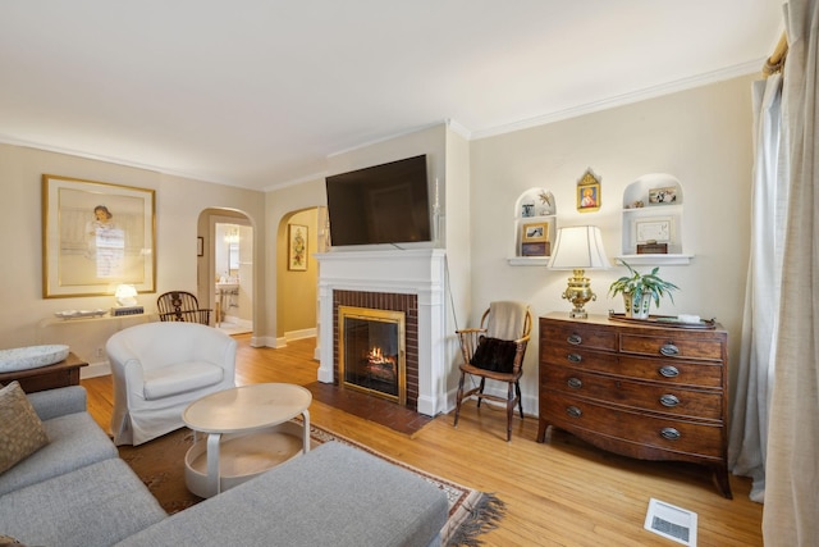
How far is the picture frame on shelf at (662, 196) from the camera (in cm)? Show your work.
Edge pixels: (648, 196), (677, 195)
Real size ≈ 21.2 cm
Size in pixels = √((677 - 648)² + (196 - 195)²) = 29 px
Focal length ≈ 350 px
Depth = focal length × real size / size in pixels = 350 × 21.2 / 29 = 255.9 cm
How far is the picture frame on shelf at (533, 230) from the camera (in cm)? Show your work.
Edge pixels: (521, 232), (549, 232)
Real size ≈ 25.1 cm
Size in pixels = 549 - 521 = 28 px
Depth = focal length × real size / size in pixels = 350 × 25.1 / 28 = 313.8 cm
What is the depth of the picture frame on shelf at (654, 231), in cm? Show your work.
Edge pixels: (634, 230), (673, 229)
Real size ≈ 28.8 cm
Size in pixels = √((673 - 634)² + (230 - 229)²) = 39 px
Depth = focal length × real size / size in pixels = 350 × 28.8 / 39 = 258.5 cm
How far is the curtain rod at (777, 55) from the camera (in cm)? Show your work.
Edge pixels: (785, 31), (765, 76)
Real size ≈ 26.4 cm
Size in pixels = √((785 - 765)² + (76 - 31)²) = 49 px
Depth = focal length × real size / size in pixels = 350 × 26.4 / 49 = 188.6 cm
